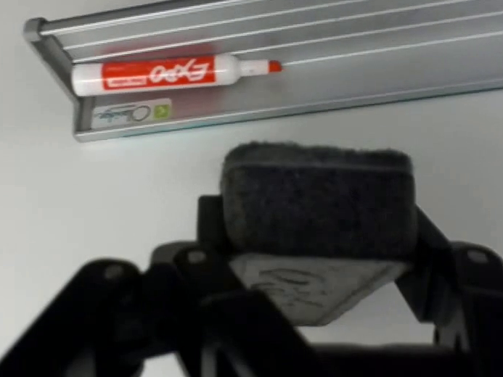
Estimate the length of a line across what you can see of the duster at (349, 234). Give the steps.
Actual span ≈ 4.6 cm
Endpoints: (226, 234), (416, 234)
Span in the image = 416 − 226 = 190 px
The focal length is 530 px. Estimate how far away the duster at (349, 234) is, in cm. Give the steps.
Distance = focal length × actual span ÷ span in the image = 530 × 4.6 ÷ 190 = 12.8 cm
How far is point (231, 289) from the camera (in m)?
0.106
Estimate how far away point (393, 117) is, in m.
0.287
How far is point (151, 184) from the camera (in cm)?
30.4
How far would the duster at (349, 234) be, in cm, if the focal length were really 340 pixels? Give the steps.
Distance = focal length × actual span ÷ span in the image = 340 × 4.6 ÷ 190 = 8.2 cm
